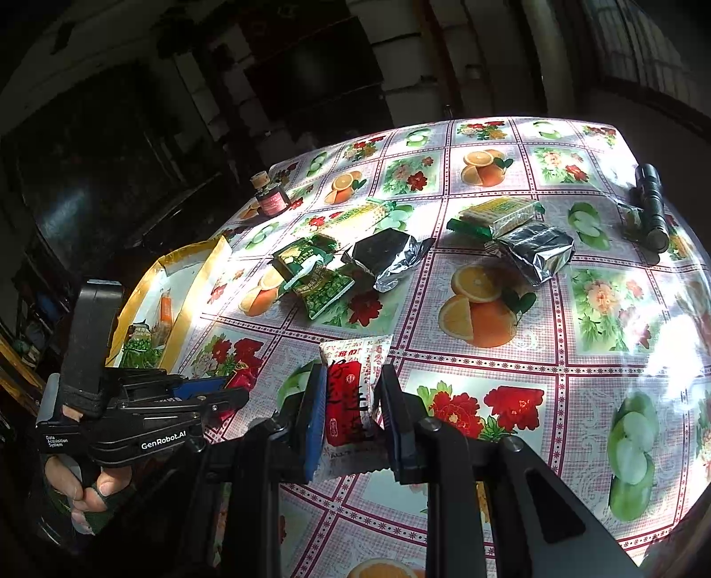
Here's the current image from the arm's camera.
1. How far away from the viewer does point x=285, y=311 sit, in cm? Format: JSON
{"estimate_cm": 28.7}
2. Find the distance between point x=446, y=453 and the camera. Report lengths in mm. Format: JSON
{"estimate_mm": 62}
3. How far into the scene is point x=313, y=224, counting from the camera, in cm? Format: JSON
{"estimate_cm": 41.5}
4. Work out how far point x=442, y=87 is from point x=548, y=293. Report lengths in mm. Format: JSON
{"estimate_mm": 2272}
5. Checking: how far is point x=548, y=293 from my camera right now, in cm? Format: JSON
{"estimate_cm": 18.7}
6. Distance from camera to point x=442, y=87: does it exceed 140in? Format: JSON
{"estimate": false}
